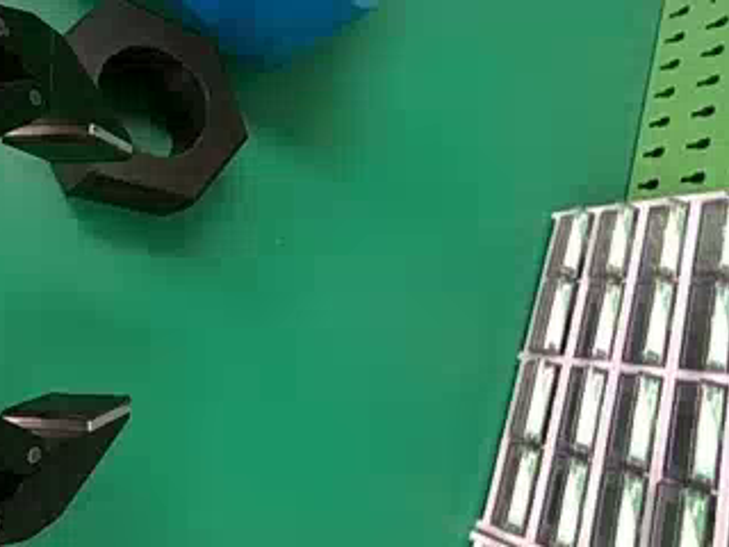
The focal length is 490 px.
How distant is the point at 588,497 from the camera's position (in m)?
0.389

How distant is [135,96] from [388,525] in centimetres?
34.4

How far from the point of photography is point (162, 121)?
270mm

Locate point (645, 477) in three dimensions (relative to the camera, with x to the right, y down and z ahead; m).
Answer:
(0.210, 0.152, 0.371)

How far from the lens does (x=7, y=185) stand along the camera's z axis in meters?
0.223

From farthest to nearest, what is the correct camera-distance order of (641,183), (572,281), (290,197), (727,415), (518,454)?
(641,183)
(572,281)
(518,454)
(727,415)
(290,197)

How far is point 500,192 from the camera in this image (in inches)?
19.00

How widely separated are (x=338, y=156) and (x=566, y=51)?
0.372 meters

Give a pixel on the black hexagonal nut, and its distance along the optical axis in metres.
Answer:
[222, 128], 0.242 metres

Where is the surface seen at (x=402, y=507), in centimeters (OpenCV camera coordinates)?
(2.9, 18.5, 38.8)

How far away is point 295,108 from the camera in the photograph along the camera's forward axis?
1.086 ft

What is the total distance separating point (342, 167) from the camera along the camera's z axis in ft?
1.172

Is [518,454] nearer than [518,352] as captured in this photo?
Yes

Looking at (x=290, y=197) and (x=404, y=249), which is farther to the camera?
(x=404, y=249)

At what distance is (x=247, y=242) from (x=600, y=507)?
1.091ft

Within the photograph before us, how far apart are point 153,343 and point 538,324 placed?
1.194ft

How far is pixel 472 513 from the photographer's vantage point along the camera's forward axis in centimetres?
44.4

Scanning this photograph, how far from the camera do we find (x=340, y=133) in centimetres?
35.7
